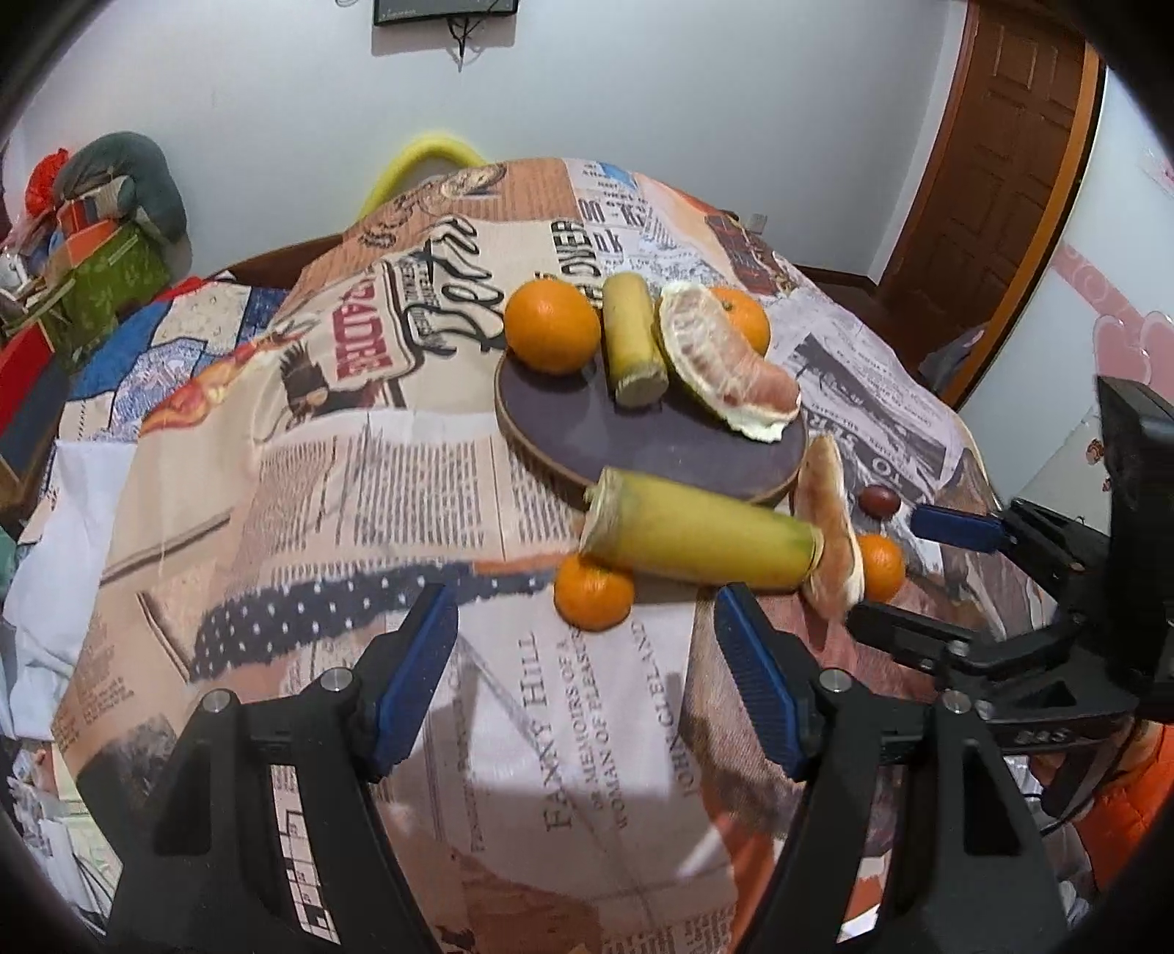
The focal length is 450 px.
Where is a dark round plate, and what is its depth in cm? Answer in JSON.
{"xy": [572, 425], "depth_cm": 25.3}
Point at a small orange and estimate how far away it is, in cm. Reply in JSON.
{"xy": [552, 323], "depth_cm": 24.9}
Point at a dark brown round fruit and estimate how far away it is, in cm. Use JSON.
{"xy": [878, 501], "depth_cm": 22.9}
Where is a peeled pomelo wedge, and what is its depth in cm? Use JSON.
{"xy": [711, 356], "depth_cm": 25.6}
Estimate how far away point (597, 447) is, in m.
0.245
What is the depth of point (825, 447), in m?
0.207
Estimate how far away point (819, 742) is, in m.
0.061
